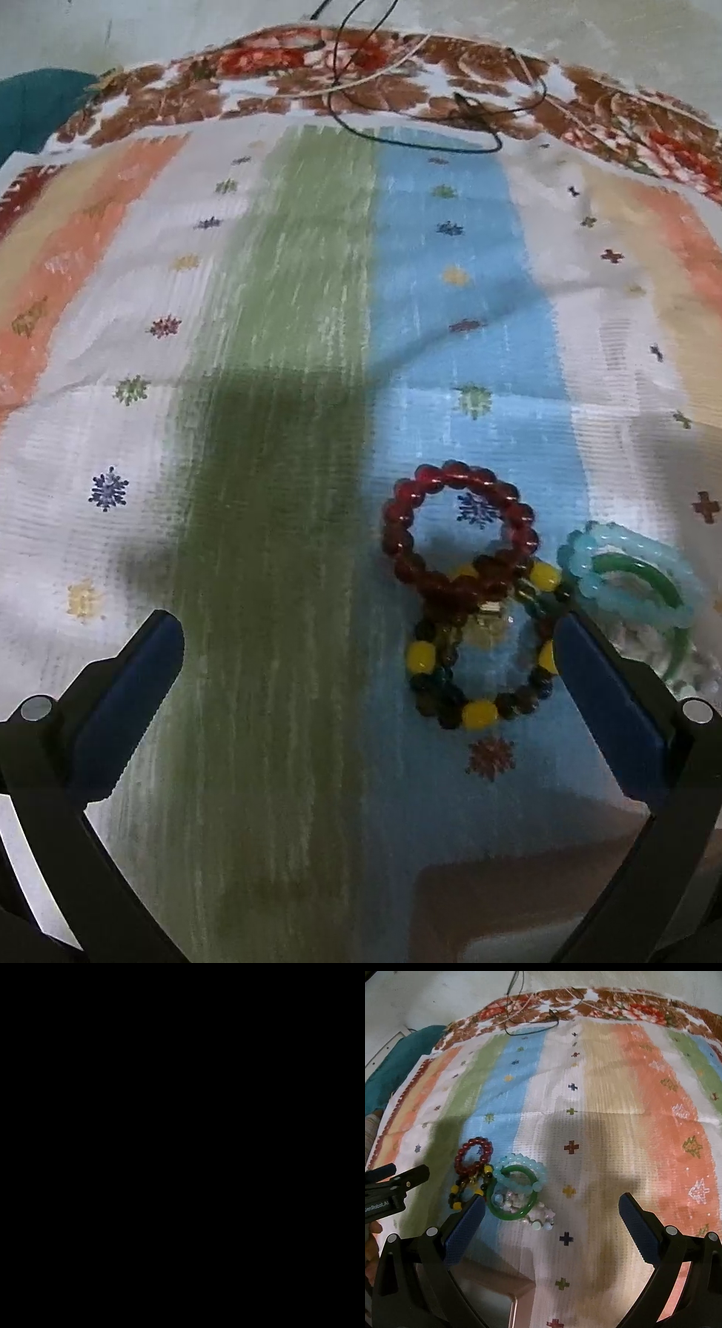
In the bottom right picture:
camera distance: pixel (534,1276) less than pixel (539,1091)? yes
What's the distance to pixel (452,1070) from the camera position? The camera is 428 mm from pixel (452,1070).
What's the camera depth reading for pixel (576,1025)? Maybe 393 mm.
Figure out whether pixel (555,1280) or pixel (643,1147) is nearer the camera. Looks like pixel (555,1280).
Depth to pixel (686,1177), please. Its depth is about 165 mm.
